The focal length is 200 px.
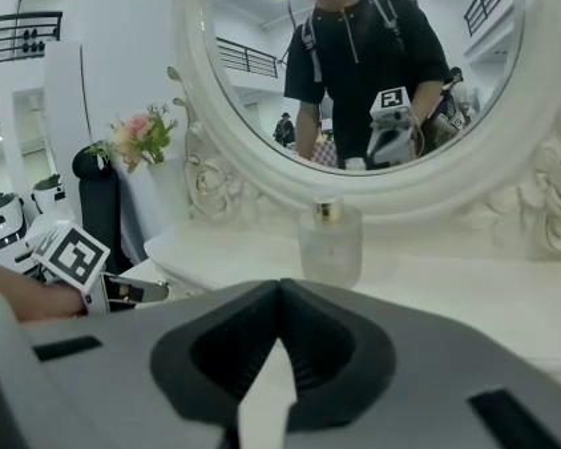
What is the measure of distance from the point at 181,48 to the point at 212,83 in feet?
0.320

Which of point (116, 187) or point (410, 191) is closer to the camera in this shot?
point (410, 191)

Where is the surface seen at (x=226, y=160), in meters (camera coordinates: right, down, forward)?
(-0.088, -0.103, 0.306)

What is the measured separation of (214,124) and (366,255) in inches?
11.17

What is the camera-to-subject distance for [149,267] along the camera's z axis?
0.464 meters

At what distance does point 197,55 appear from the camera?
0.788 ft

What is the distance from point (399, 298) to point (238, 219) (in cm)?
27.3

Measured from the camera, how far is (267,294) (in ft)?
0.328

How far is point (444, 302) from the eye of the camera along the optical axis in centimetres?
16.4

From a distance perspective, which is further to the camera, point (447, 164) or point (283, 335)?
point (447, 164)

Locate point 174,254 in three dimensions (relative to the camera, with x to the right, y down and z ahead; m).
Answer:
(-0.180, 0.057, 0.326)

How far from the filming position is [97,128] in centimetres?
72.4

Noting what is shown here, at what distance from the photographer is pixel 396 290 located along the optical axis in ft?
0.633

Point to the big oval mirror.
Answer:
[356, 16]

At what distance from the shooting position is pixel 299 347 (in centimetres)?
9.7

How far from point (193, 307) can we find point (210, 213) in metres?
0.338

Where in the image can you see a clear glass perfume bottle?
[330, 239]

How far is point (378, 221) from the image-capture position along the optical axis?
0.696 feet

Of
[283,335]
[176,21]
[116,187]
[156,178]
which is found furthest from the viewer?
[116,187]
